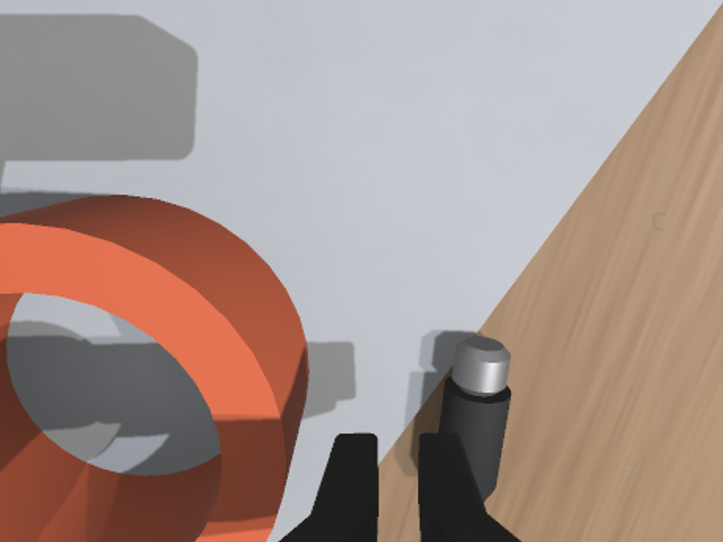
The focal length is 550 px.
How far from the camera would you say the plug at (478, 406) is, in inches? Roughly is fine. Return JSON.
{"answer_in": 6}
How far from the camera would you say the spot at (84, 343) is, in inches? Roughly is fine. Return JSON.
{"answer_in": 7}
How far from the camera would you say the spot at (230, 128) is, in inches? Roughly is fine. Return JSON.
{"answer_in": 6}
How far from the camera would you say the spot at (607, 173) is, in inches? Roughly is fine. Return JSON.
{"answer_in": 6}
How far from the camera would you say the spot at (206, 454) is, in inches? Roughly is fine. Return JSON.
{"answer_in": 7}
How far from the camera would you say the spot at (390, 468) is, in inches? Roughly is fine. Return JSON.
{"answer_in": 7}
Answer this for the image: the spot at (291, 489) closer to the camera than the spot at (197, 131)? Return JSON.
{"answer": false}
